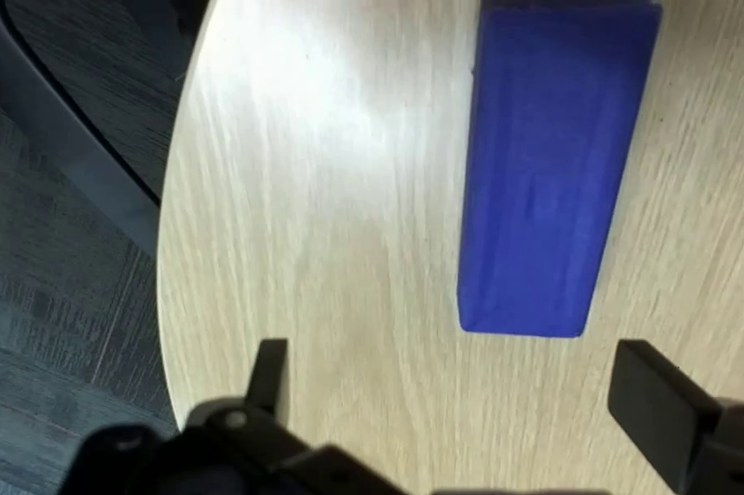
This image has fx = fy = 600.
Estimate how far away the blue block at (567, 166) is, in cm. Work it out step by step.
True size ≈ 5.3 cm
Edges: (468, 157), (622, 172)
Size in the image = √((622 - 468)² + (172 - 157)²) = 155 px
Depth = focal length × true size / size in the image = 600 × 5.3 / 155 = 20.5 cm
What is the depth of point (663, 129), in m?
0.223
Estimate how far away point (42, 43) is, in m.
0.987
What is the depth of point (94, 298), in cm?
130.9
